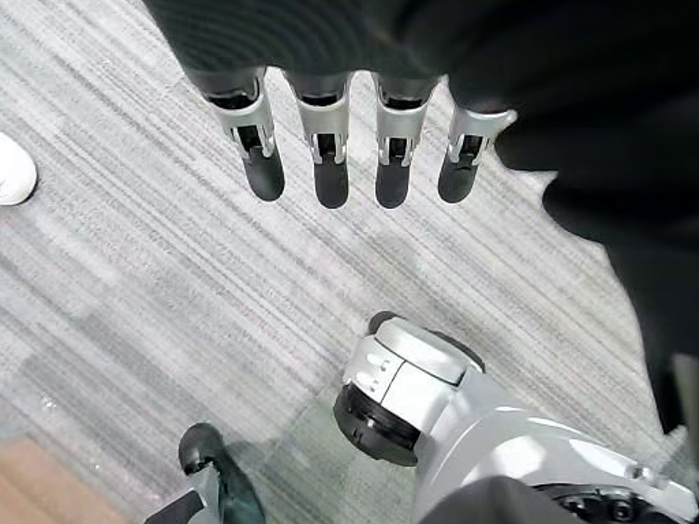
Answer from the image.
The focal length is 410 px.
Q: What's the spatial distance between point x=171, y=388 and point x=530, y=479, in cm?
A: 58.1 centimeters
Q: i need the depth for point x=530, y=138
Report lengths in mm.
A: 80 millimeters
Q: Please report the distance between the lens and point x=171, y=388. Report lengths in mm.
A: 637 millimeters
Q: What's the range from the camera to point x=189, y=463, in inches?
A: 23.2 inches
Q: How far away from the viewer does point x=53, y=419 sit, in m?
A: 0.640 meters
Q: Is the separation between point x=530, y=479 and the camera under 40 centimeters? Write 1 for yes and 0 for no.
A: 1
